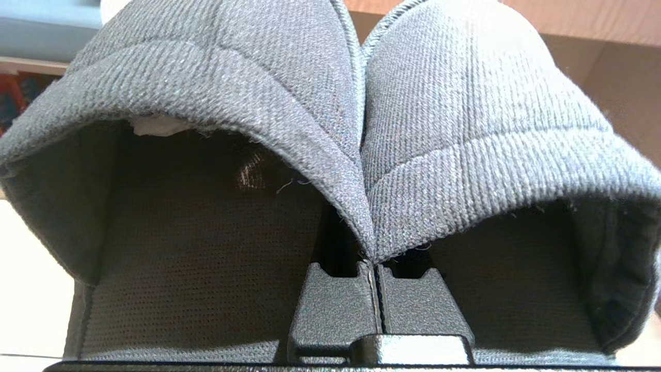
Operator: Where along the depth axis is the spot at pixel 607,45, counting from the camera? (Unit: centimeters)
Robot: 109.8 cm.
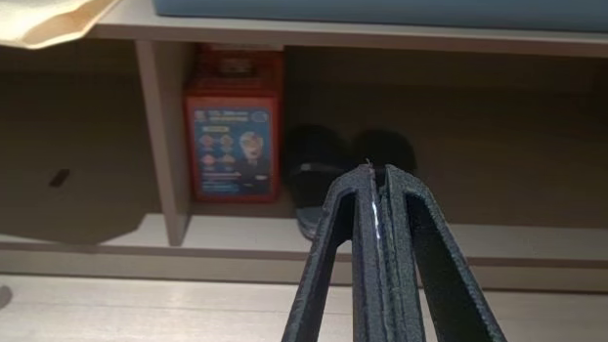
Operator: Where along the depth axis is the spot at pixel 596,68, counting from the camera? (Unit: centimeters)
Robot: 129.2 cm.
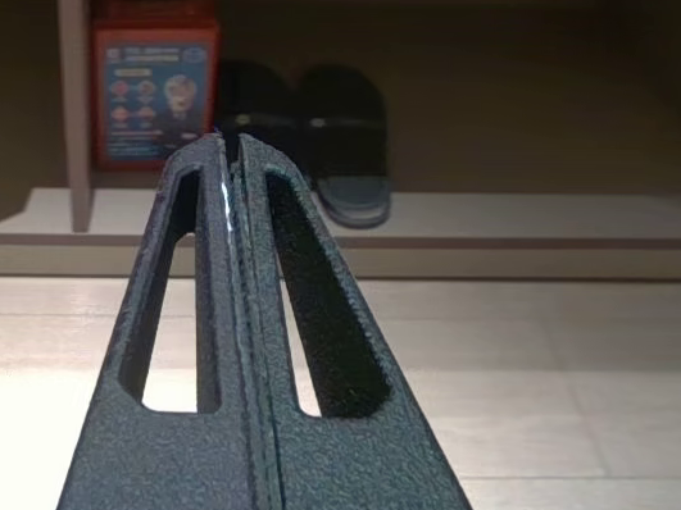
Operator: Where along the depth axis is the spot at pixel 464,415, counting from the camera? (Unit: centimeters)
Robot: 92.2 cm.
